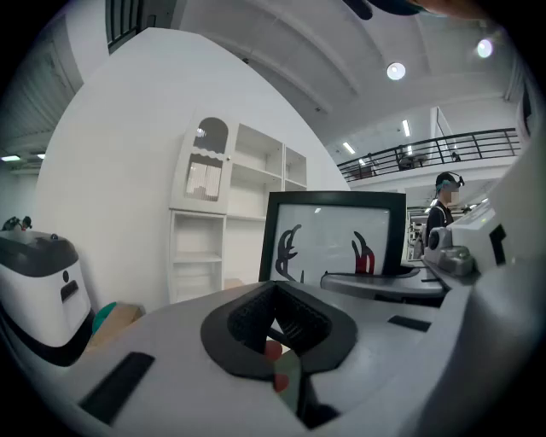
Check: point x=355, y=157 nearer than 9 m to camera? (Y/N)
Y
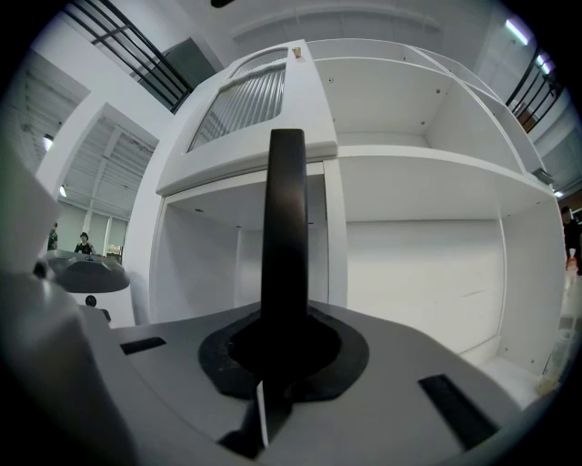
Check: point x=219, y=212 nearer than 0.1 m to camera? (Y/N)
N
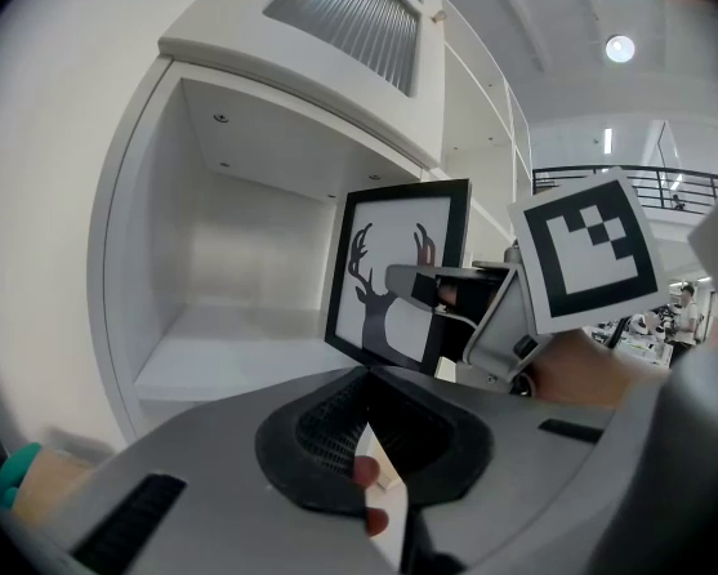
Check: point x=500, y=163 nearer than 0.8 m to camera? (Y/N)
Y
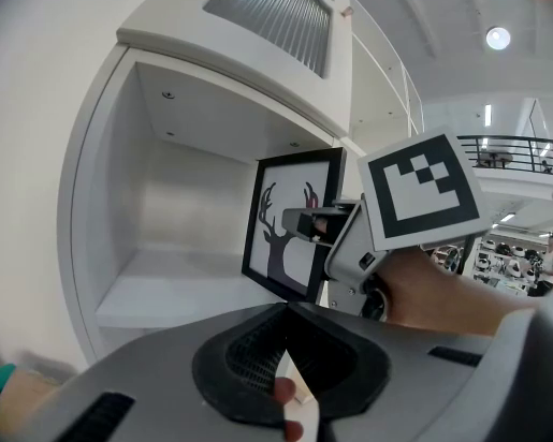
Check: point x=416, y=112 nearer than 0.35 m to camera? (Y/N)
N
